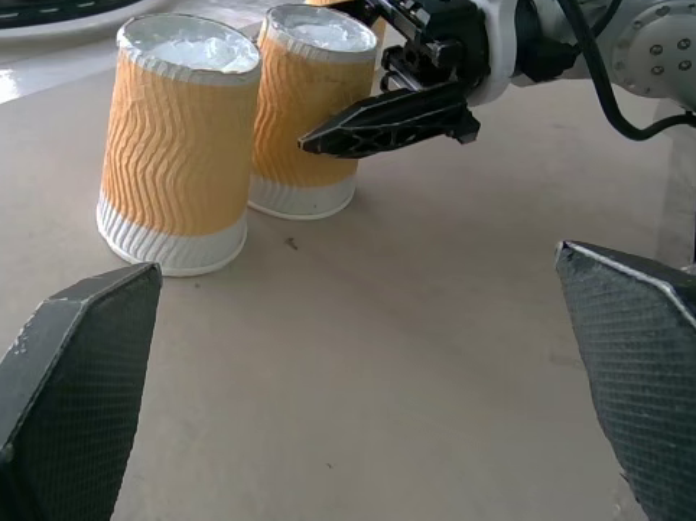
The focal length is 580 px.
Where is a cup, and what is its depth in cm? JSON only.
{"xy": [188, 71], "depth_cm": 19.5}
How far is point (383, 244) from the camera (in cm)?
28.1
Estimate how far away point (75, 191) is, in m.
0.253
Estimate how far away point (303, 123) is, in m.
0.260
